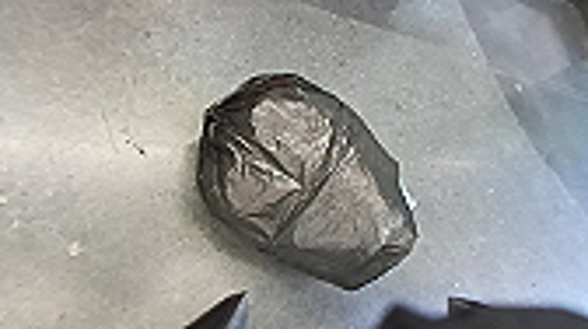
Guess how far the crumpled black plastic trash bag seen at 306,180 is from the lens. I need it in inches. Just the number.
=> 17.7
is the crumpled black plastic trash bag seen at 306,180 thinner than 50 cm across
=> Yep
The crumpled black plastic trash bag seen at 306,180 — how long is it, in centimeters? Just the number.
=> 36.6
